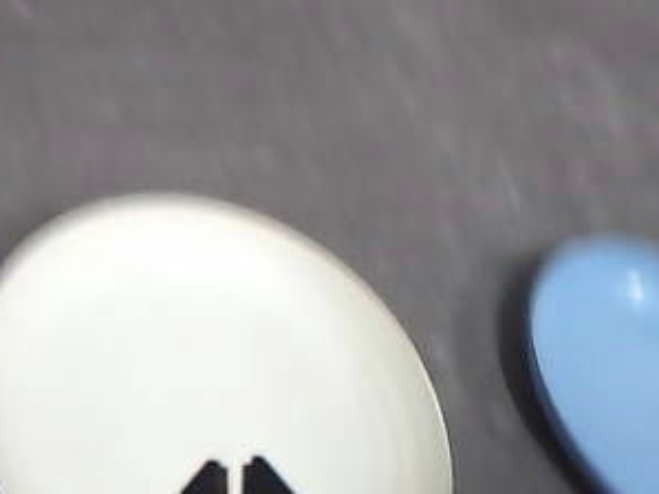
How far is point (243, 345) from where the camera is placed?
44.2cm

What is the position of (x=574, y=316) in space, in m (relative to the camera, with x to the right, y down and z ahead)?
(0.130, 0.037, 0.550)

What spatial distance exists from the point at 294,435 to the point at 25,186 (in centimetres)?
16.5

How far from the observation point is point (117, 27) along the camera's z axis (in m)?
0.541

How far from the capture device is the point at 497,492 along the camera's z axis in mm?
461

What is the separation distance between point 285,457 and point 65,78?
22.4cm

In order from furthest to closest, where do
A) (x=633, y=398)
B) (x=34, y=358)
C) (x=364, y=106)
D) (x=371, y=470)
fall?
(x=364, y=106) > (x=633, y=398) > (x=371, y=470) > (x=34, y=358)

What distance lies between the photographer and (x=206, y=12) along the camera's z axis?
58.7cm

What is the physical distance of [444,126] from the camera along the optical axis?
2.054 ft

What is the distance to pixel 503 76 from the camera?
69.8cm

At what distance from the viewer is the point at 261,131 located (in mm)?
543

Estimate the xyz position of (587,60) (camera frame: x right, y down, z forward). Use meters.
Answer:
(0.190, -0.139, 0.768)

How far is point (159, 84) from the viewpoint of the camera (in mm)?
527

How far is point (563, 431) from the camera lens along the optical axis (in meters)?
0.475

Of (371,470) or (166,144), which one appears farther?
(166,144)

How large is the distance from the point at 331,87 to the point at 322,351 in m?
0.202

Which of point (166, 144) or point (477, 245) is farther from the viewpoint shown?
point (477, 245)

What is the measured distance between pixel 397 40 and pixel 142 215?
0.942 feet

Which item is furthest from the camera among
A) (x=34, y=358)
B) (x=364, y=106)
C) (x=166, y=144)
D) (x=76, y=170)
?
(x=364, y=106)

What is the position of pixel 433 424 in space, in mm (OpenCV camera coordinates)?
(45, 77, 441)

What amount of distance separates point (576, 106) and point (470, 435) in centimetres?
32.2

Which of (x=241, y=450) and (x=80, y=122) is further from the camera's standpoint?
(x=80, y=122)

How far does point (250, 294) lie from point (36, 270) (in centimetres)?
10.5
